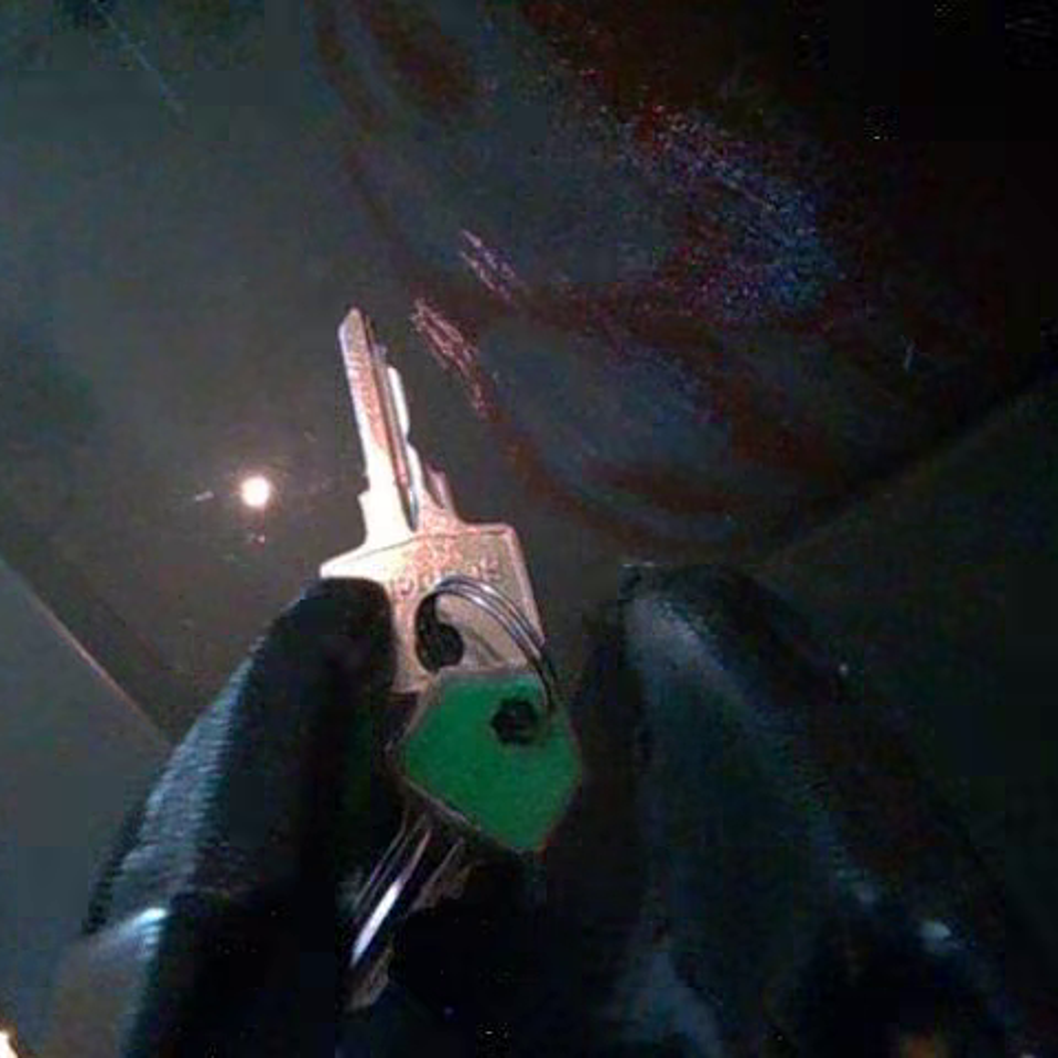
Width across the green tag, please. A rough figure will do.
about 2 centimeters

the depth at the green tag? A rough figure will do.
about 10 centimeters

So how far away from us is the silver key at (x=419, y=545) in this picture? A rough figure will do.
about 11 centimeters

